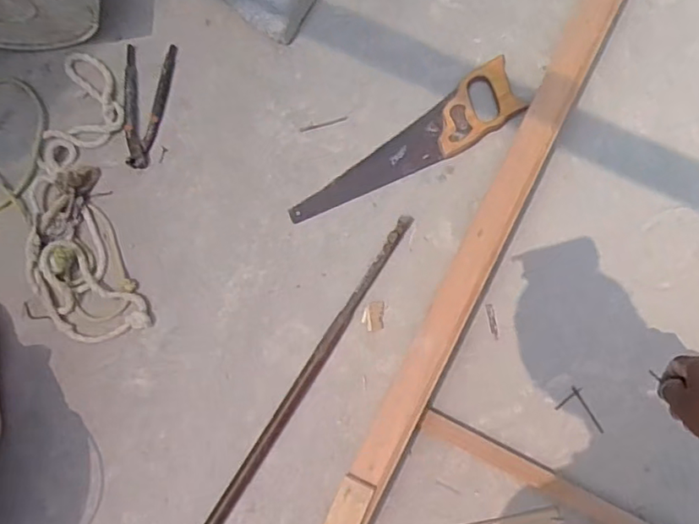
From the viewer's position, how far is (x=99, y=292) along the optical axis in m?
0.880

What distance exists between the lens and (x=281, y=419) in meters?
0.826

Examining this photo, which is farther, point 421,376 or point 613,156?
point 613,156

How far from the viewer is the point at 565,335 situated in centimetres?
81.4

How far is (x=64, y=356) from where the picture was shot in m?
0.873

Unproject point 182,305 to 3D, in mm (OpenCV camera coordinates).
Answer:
(-257, 67, 878)

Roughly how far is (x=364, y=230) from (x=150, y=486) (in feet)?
1.637

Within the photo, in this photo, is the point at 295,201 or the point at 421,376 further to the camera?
the point at 295,201

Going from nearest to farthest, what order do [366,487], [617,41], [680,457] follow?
[366,487], [680,457], [617,41]

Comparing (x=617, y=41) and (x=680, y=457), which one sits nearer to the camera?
(x=680, y=457)

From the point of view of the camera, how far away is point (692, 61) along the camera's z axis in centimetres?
84.1

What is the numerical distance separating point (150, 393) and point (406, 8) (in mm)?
741

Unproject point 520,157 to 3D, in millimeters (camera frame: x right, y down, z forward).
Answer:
(229, -140, 743)

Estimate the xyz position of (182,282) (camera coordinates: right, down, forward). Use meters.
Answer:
(-0.258, 0.032, 0.880)

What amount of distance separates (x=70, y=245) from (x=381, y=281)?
1.584 feet

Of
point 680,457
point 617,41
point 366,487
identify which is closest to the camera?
point 366,487

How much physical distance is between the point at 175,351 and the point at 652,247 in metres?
0.735

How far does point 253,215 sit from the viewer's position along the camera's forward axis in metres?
0.881

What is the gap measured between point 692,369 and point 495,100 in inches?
19.01

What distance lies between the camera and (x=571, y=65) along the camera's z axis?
2.476ft

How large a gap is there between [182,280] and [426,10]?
58.6 centimetres

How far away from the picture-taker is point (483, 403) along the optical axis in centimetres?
81.1

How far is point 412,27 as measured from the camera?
3.021 ft
